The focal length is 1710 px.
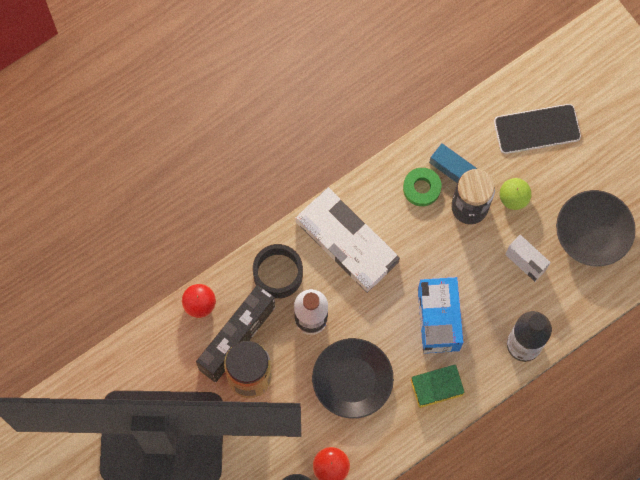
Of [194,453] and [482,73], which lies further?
[482,73]

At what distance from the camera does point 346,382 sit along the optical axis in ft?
10.266

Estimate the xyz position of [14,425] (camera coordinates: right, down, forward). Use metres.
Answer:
(-0.530, 0.322, 2.964)

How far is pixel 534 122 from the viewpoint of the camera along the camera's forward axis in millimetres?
3258

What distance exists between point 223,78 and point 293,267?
0.923 metres

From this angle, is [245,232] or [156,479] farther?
[245,232]

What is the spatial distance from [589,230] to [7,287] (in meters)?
1.377

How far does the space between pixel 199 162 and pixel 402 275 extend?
89.7cm

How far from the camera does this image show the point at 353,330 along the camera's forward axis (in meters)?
3.159

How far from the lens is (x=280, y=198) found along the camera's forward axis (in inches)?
154.04

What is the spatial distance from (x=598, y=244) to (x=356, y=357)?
50.3 cm

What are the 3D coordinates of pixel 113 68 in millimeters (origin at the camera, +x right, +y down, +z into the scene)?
(-482, -400, 3993)

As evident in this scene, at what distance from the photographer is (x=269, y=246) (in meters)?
3.150

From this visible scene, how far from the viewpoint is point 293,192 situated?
12.849 feet

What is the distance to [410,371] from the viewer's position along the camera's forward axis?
3139 mm

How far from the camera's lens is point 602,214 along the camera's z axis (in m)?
3.214

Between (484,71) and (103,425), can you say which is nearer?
(103,425)
